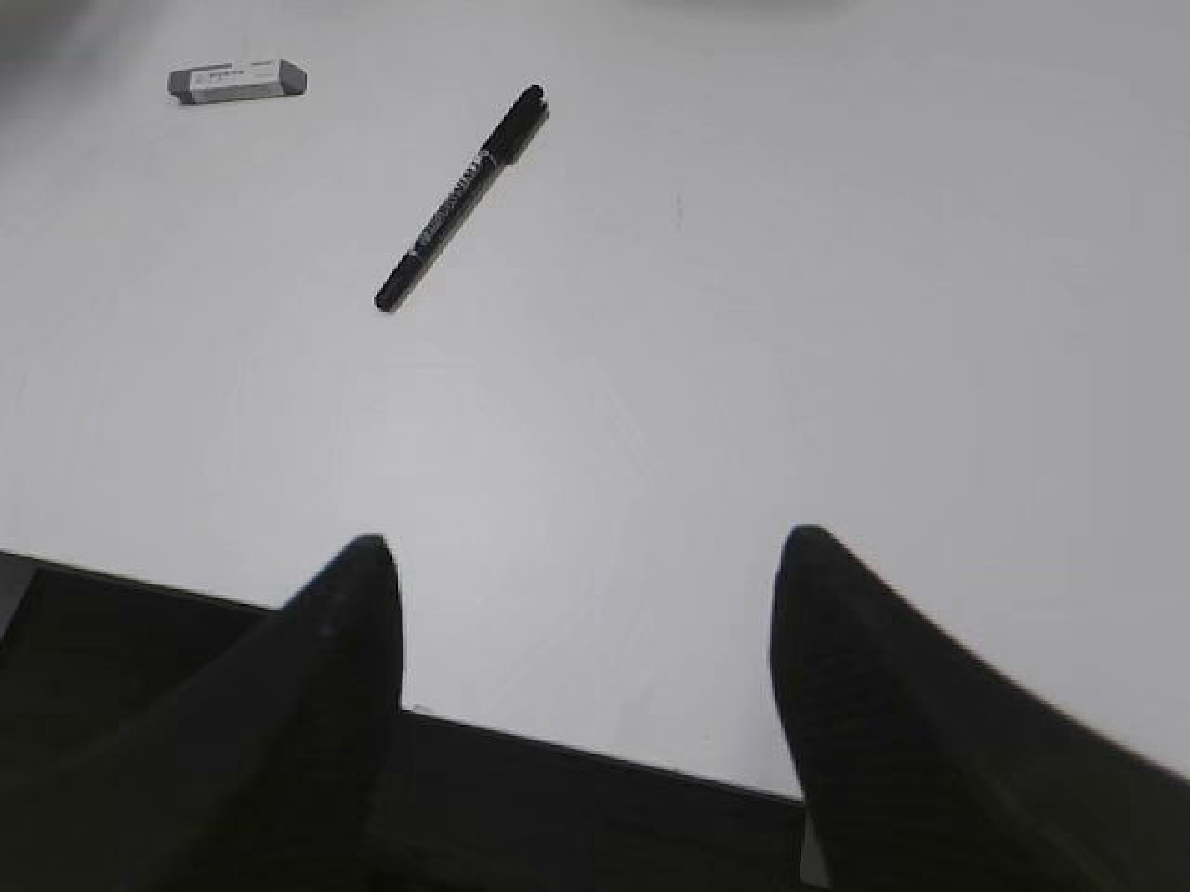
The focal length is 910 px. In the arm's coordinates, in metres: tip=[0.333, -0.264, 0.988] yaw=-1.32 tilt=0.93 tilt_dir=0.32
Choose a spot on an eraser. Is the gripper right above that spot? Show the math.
Eraser: pixel (229, 82)
Where the gripper would land: (651, 868)
Error right in the image ~ -0.184 m
Error up in the image ~ 0.319 m
Image right, in the arm's axes = (cos(yaw), sin(yaw)) = (cos(-1.32), sin(-1.32)) = (0.248, -0.969)
Image up, in the arm's axes = (-sin(yaw), cos(yaw)) = (0.969, 0.248)
Move = error right * image right + error up * image up = -0.184 * (0.248, -0.969) + 0.319 * (0.969, 0.248) = (0.263, 0.257) m
New position = tip + move = (0.333, -0.264) + (0.263, 0.257) = (0.596, -0.007) m
Length of the move = sqrt(0.263**2 + 0.257**2) = 0.368 m
Lined up (within 0.02 m)? 0.368 >= 0.02, so no
